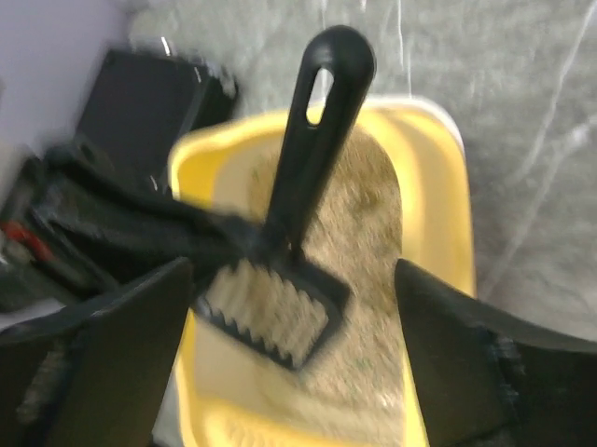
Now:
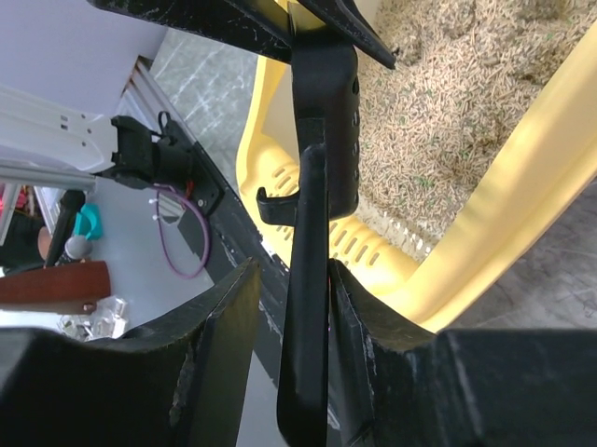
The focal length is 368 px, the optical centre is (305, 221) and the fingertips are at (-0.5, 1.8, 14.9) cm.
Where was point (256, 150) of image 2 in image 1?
[200, 417]
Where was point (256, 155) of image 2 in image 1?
[202, 423]
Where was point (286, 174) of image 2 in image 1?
[240, 430]
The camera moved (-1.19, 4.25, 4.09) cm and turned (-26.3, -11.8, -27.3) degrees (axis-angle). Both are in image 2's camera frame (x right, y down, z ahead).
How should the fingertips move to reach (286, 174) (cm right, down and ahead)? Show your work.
In image 1: (240, 430)
Lens distortion: small
Without the rotation = (240, 430) rotated by (26.3, 11.8, 27.3) degrees = (279, 217)
Parallax in y = 217 - 174 = 43 px
Pixels from centre = 217 - 221 = -4 px
Depth = (focal length · move down - pixels from centre · move ahead) / parallax = (368 · 4.25 - (-4) · 4.09) / 43 = (1564 - (-16.36)) / 43 = 1580.36 / 43 = 36.8 cm
Right of the camera = (x - centre x) · depth / focal length = (286 - 305) · 36.8 / 368 = -1.9 cm
Down from the camera = (y - centre y) · depth / focal length = (174 - 221) · 36.8 / 368 = -4.7 cm
From the fingertips = (right, down, depth) - fingertips = (-1.9, -4.7, 36.8) - (-0.5, 1.8, 14.9) = (-1.4, -6.5, 21.9) cm
Between the fingers? no
